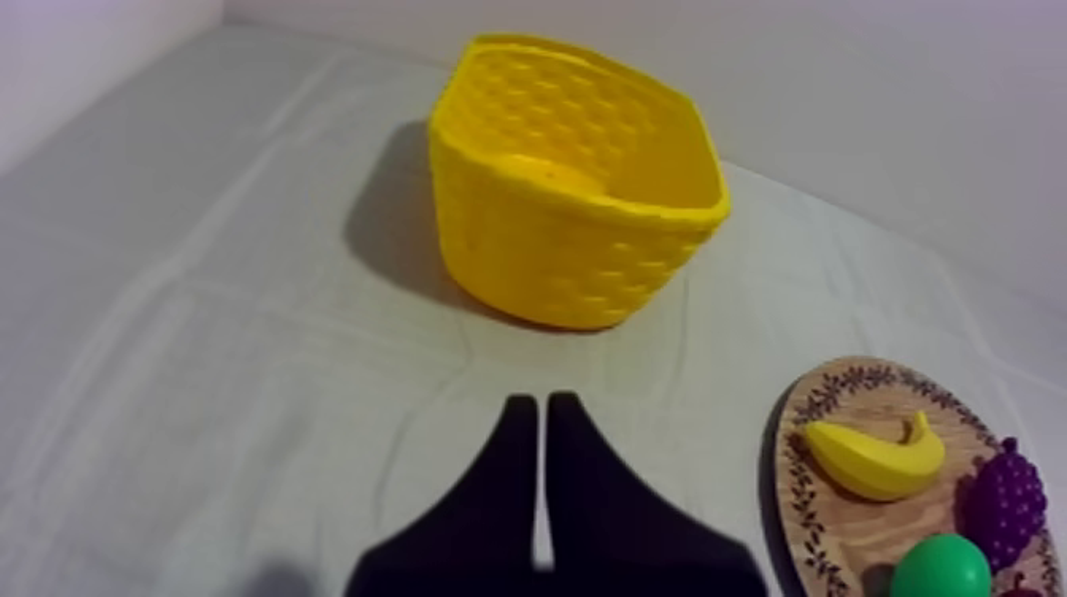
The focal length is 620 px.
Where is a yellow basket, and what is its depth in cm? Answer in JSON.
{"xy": [556, 262], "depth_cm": 35.5}
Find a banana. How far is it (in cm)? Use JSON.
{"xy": [870, 456], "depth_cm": 34.8}
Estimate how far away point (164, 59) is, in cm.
54.5
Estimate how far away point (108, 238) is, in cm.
35.2
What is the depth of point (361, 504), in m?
0.280
